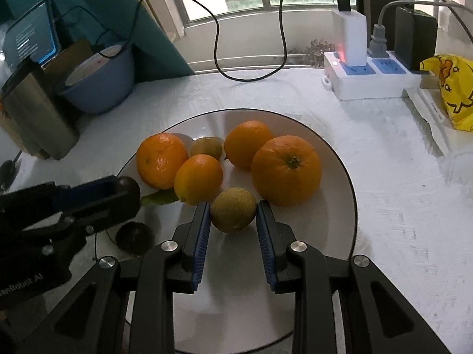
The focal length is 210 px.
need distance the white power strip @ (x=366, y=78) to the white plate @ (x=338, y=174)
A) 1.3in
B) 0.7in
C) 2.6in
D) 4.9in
D
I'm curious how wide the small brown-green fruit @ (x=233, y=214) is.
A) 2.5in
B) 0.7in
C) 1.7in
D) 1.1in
D
